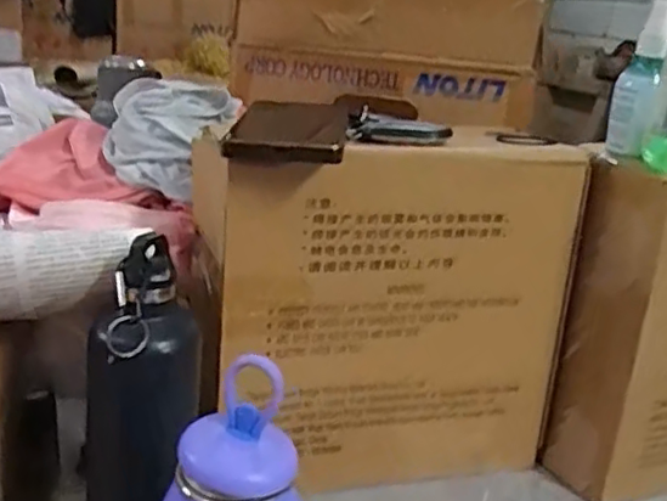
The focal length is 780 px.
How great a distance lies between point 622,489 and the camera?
0.643m

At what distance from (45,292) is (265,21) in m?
0.432

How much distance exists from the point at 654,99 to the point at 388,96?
0.289m

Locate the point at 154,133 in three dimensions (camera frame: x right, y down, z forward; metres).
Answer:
(-0.157, -0.103, 0.679)

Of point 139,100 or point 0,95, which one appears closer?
point 139,100

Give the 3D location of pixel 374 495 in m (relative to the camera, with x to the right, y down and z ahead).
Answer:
(0.032, 0.193, 0.618)

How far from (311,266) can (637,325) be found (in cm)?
24.9

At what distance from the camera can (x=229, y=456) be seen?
389mm

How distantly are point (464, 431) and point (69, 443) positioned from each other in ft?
1.087

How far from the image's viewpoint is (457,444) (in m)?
0.640

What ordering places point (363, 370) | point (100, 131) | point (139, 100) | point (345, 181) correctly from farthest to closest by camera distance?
point (100, 131) > point (139, 100) > point (363, 370) > point (345, 181)

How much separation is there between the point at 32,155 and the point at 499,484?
20.28 inches

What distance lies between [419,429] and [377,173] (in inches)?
8.61

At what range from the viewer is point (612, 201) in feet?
1.951

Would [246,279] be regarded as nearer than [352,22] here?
Yes

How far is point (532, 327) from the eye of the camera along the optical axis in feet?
2.072

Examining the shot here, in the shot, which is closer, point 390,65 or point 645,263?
point 645,263

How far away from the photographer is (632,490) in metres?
0.647

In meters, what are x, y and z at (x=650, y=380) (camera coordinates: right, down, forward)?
(0.243, 0.099, 0.603)

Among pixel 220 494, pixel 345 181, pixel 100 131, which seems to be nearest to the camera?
pixel 220 494

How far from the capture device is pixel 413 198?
55.9cm

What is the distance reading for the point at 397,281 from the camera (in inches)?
23.00

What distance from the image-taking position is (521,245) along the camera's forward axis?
602mm
